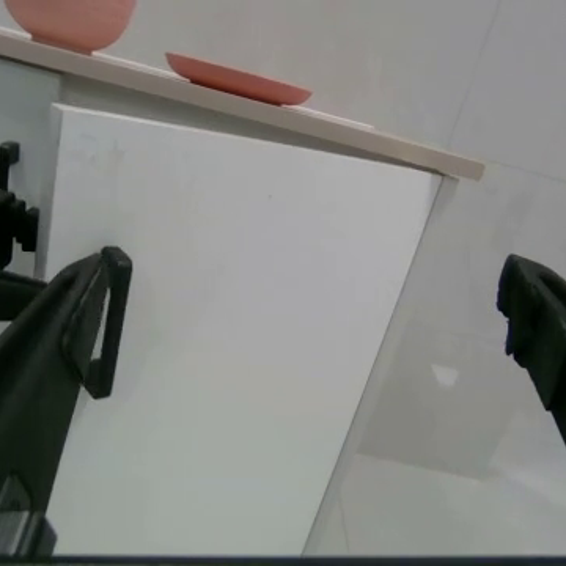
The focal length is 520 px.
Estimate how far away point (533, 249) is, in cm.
114.4
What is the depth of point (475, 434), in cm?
133.5
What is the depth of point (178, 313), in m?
0.572
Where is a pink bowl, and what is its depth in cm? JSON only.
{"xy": [79, 25], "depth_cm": 53.4}
